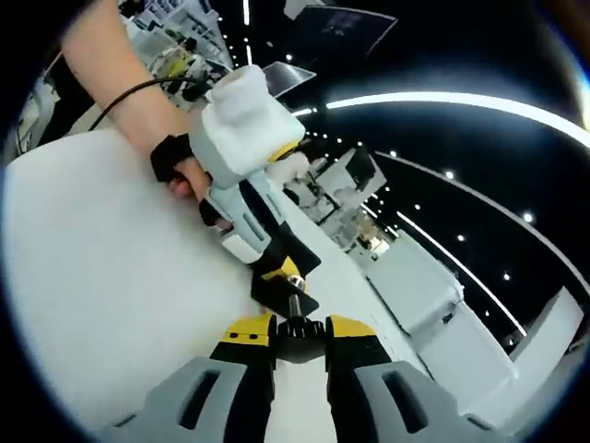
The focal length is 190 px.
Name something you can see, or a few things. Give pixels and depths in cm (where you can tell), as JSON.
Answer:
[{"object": "desktop", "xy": [110, 278]}, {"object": "ribbed knob", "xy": [295, 328], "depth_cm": 10.1}]

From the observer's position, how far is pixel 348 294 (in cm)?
41.8

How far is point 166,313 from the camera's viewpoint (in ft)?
0.250

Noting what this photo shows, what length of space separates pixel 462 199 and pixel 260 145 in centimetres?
399.7

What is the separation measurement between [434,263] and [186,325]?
78.9cm

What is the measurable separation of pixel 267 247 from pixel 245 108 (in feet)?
0.356

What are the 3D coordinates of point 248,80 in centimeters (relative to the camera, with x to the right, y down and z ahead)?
(-3.3, -8.5, 9.1)

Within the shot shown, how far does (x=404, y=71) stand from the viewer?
1756 millimetres

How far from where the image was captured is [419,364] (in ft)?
1.346

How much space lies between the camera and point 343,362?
0.204 feet

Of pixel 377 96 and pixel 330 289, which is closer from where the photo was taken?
pixel 330 289

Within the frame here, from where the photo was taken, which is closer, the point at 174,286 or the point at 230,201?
the point at 174,286

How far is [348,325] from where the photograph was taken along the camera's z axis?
9.1 centimetres

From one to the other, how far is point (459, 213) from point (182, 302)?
4344 mm

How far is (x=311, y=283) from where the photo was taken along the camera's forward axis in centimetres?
29.6

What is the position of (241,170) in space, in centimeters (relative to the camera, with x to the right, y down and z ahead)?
(-4.1, -3.5, 12.2)

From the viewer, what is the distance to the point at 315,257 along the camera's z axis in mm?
198

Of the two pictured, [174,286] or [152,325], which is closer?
[152,325]
